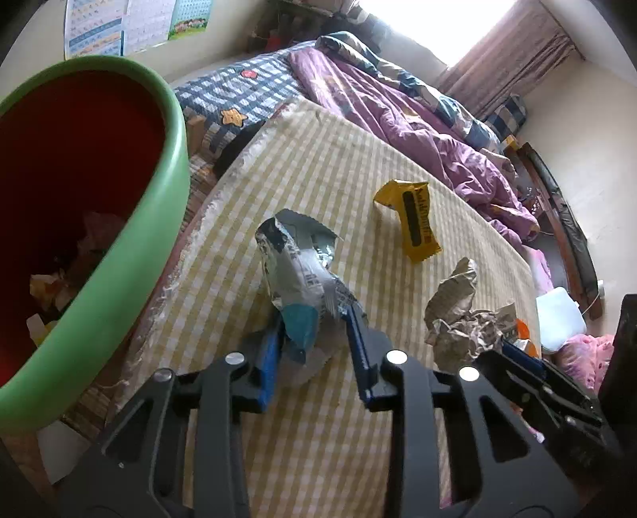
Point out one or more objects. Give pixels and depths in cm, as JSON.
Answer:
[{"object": "mat", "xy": [318, 167], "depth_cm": 20.6}, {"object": "bin", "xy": [174, 167], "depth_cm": 8.7}]

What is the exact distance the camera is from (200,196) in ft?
1.902

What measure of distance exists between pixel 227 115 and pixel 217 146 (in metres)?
0.121

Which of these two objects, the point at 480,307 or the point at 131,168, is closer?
the point at 131,168

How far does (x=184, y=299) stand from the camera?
0.376 feet

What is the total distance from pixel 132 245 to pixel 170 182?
33mm

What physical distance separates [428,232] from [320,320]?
5.24 inches

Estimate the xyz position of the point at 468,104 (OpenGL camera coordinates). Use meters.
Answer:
(1.627, 1.562, -1.909)

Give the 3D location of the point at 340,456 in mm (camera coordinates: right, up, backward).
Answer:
(14, -125, -108)

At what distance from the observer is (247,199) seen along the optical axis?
15.9cm

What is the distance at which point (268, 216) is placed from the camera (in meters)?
0.160

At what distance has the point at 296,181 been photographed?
187 mm

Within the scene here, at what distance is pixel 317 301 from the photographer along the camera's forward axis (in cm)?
10.4

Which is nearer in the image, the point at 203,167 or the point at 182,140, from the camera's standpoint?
the point at 182,140

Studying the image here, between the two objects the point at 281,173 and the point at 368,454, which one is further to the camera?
the point at 281,173

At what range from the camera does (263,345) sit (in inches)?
3.37

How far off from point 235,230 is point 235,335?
0.063 m

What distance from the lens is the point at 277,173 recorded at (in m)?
0.181
